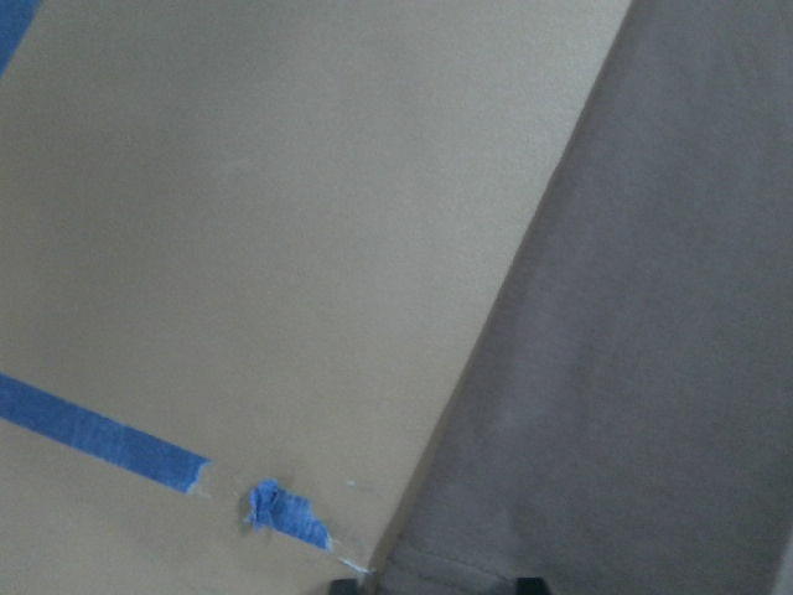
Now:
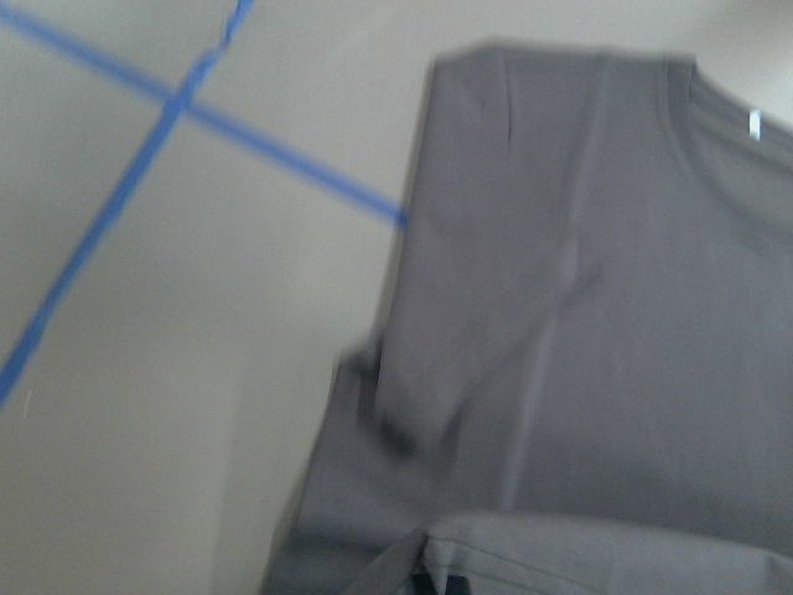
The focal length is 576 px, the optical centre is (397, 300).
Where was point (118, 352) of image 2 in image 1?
out of view
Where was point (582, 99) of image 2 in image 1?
out of view
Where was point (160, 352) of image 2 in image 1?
out of view
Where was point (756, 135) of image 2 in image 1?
out of view
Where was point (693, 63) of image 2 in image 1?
out of view
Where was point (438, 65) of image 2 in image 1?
out of view
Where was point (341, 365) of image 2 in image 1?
out of view
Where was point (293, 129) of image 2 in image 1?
out of view
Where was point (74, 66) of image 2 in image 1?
out of view
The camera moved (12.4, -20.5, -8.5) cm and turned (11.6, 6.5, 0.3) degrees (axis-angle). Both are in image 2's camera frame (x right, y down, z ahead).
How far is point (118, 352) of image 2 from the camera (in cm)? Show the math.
Match in image 1: out of view, so can't triangulate
Depth by eye ≈ 29.2 cm
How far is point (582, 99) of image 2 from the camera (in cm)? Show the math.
Match in image 1: out of view, so can't triangulate
Depth by eye ≈ 40.0 cm
